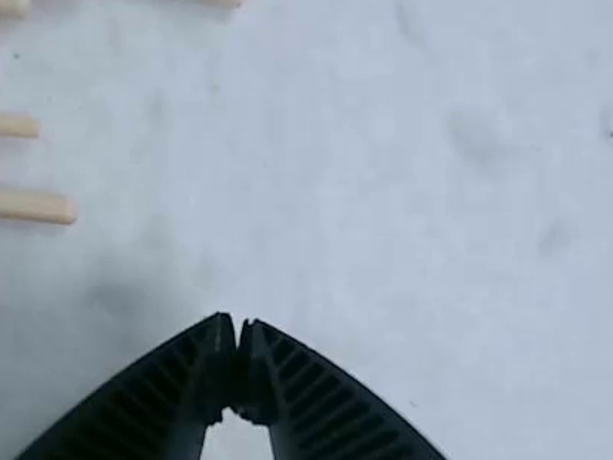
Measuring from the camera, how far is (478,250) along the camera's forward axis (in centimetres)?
18.1

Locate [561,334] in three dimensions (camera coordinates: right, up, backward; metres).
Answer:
(0.071, -0.029, -0.187)

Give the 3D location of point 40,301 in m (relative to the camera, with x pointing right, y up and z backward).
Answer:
(-0.056, -0.015, -0.140)

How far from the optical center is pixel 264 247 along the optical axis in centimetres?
15.9

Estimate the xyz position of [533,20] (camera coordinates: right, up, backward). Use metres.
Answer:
(0.063, 0.058, -0.191)

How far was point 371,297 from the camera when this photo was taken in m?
0.17

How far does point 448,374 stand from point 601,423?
5.1cm

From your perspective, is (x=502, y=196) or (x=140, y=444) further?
(x=502, y=196)

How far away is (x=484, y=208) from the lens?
0.598ft

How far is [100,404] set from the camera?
103 millimetres

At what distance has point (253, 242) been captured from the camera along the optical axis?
15.8 cm

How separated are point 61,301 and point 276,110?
0.07 m

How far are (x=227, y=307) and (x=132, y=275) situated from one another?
2.3cm

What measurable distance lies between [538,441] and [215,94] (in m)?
0.12

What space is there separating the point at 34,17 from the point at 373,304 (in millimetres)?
102

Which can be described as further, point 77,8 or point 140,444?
point 77,8

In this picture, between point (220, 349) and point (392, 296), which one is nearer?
point (220, 349)

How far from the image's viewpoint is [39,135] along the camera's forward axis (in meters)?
0.14

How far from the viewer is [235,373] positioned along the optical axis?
12.7 cm

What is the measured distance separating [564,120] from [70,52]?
5.21 inches

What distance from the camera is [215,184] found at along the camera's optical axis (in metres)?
0.16
